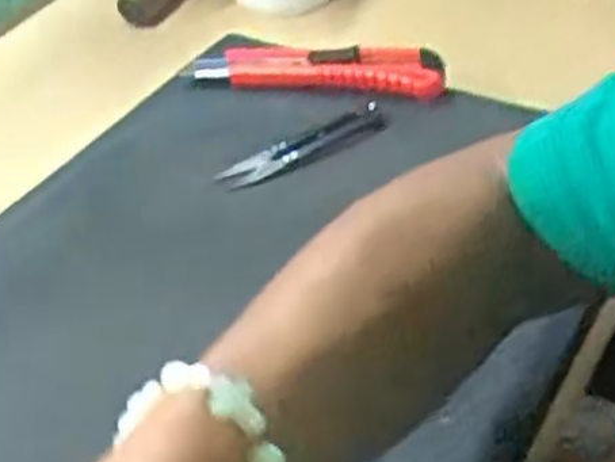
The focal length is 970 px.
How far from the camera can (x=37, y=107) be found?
72.6cm

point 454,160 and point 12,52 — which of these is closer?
point 454,160

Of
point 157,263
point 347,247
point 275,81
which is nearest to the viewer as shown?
point 347,247

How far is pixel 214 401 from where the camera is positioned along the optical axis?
229 mm

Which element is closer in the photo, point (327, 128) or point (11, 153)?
point (327, 128)

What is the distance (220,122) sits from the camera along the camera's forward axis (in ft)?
1.831

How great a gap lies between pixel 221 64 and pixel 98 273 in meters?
0.158

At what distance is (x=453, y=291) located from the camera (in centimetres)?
29.2

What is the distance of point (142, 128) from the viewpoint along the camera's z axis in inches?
22.05

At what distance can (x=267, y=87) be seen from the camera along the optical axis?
584mm

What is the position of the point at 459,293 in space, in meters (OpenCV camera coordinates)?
(0.046, 0.019, 0.295)

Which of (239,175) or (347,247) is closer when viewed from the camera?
(347,247)

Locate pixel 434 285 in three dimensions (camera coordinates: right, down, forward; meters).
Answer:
(0.037, 0.016, 0.284)

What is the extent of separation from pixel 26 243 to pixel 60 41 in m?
0.274

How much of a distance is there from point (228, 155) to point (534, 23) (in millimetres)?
304

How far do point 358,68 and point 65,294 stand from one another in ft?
0.681

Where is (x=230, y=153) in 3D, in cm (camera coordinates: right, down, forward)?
(-4.2, -4.3, 53.7)

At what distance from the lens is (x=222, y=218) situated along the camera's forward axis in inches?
20.58

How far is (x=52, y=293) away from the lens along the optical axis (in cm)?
50.0

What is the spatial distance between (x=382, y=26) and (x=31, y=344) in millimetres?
338

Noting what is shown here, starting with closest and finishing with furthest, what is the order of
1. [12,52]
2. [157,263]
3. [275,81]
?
[157,263]
[275,81]
[12,52]

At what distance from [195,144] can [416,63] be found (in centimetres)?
13.4

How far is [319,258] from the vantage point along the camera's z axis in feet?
0.946
